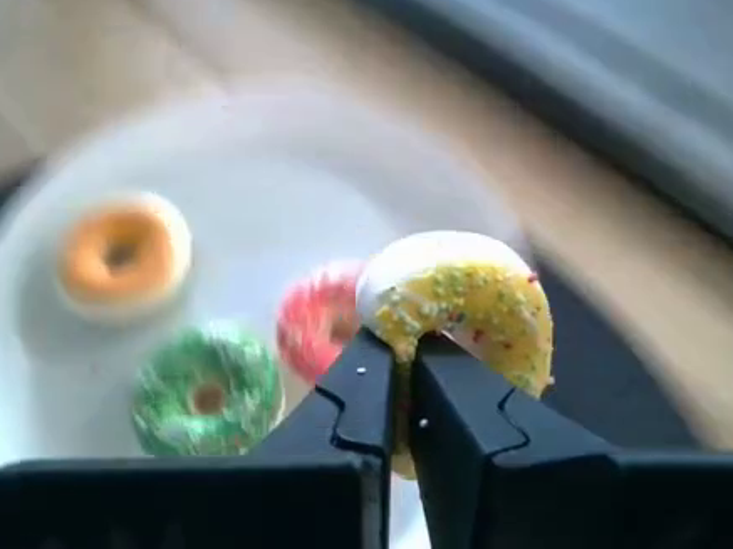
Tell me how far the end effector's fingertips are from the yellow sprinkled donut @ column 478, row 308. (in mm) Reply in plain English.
Straight-line range from the fingertips to the yellow sprinkled donut @ column 478, row 308: 19 mm.

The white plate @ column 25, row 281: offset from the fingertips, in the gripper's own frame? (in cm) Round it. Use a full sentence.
The TCP reaches the white plate @ column 25, row 281 after a tool-frame translation of 13 cm left, 3 cm down and 9 cm forward.

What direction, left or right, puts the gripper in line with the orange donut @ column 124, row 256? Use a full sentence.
From the hand's current position, the orange donut @ column 124, row 256 is to the left.

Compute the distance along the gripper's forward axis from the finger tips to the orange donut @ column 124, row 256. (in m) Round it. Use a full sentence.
Only counting the approach direction, the orange donut @ column 124, row 256 is forward of the fingertip plane by 0.09 m.

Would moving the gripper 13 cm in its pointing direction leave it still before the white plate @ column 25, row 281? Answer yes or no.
No

